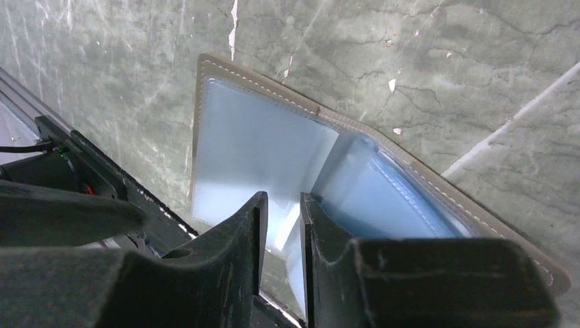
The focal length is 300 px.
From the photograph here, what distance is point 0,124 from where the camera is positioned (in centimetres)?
51.0

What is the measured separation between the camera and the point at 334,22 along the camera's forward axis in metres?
0.12

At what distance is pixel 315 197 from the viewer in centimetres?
15.1

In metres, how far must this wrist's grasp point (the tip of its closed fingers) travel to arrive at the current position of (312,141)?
0.03

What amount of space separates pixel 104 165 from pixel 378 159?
0.30 m

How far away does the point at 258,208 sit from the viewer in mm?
120

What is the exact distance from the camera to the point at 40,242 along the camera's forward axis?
0.337 feet

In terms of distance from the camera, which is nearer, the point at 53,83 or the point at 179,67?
the point at 179,67

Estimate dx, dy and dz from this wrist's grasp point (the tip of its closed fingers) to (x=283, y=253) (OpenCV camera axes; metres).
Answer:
(-0.002, 0.038, 0.036)

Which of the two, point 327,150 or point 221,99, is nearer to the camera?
point 327,150

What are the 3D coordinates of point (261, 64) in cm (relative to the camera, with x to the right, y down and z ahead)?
(-1.6, -4.7, 14.4)

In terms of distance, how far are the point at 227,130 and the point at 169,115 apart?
59mm

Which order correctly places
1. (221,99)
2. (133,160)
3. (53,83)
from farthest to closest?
(53,83)
(133,160)
(221,99)

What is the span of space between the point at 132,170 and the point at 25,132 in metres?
0.33

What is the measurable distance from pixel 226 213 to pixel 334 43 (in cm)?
13.6

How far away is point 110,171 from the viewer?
30.4 centimetres

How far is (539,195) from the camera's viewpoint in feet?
0.31

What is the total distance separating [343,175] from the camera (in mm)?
137

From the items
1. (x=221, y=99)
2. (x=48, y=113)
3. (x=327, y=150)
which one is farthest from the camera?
(x=48, y=113)

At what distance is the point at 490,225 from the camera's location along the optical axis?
0.11 m

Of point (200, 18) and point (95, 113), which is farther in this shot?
point (95, 113)

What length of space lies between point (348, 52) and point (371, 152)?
0.04m

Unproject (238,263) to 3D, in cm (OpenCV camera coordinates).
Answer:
(-1.5, 2.7, 8.0)

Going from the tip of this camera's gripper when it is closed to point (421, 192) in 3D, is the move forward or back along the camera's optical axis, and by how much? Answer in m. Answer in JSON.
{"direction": "back", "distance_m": 0.032}

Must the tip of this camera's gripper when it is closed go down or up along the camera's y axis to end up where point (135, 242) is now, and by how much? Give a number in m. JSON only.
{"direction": "down", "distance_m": 0.070}

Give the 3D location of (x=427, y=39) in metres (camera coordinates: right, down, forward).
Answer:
(0.044, -0.041, 0.099)

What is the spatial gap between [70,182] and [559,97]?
405mm
